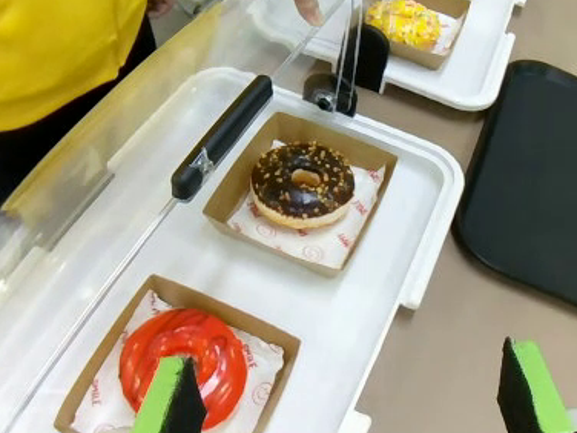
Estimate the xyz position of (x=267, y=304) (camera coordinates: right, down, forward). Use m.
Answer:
(-0.017, 0.072, 0.451)

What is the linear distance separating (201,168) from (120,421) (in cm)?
20.9

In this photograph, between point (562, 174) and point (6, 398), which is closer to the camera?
point (6, 398)

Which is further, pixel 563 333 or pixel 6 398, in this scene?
pixel 563 333

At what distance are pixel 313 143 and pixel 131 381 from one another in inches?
10.79

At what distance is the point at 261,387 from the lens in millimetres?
400

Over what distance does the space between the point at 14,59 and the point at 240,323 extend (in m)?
0.33

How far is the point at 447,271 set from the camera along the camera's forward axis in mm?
482

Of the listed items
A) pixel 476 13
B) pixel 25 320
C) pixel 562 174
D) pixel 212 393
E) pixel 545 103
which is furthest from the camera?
pixel 476 13

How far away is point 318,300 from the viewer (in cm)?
45.6

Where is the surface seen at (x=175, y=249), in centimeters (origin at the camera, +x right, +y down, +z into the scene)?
(-9.8, 2.9, 47.9)

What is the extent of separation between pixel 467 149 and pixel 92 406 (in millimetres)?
442

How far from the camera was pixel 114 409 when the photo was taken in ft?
1.23

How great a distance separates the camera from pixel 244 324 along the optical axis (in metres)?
0.41

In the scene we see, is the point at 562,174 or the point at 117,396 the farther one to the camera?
the point at 562,174

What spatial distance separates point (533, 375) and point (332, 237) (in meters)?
0.38

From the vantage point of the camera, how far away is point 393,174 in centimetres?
53.8

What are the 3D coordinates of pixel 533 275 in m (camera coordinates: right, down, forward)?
(0.227, 0.056, 0.481)

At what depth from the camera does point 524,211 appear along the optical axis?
525 mm

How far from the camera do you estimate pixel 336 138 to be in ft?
1.76

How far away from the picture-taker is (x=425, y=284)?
44.7 cm

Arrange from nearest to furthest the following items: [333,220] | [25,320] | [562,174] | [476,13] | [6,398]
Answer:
[6,398]
[25,320]
[333,220]
[562,174]
[476,13]

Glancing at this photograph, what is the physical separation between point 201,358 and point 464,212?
11.14 inches
